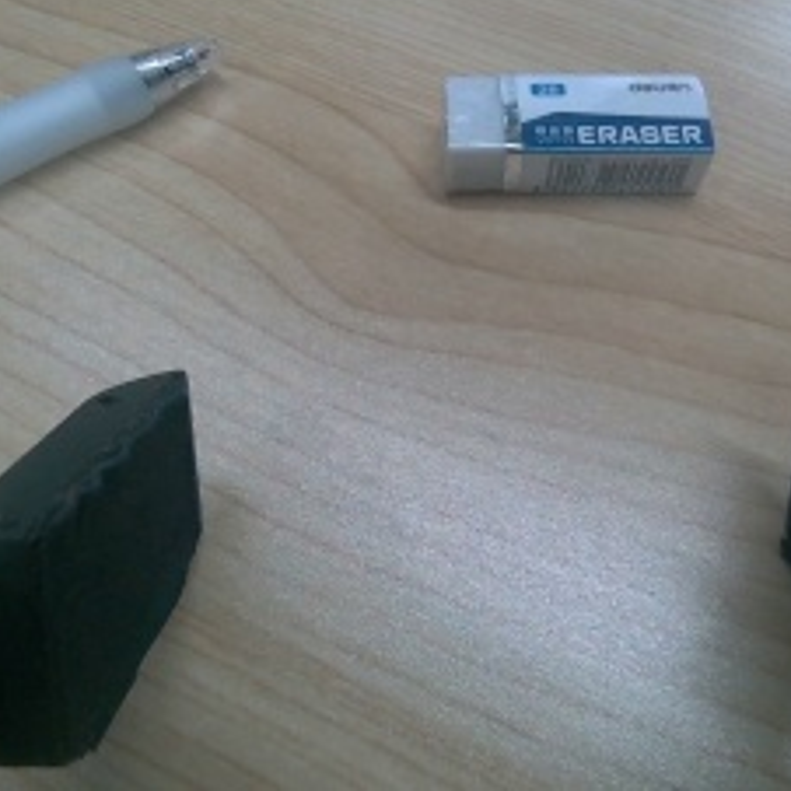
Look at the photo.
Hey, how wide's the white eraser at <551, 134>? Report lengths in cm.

Around 1.9 cm, I'd say.

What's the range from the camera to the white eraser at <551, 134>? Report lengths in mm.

The camera is 123 mm from the white eraser at <551, 134>.

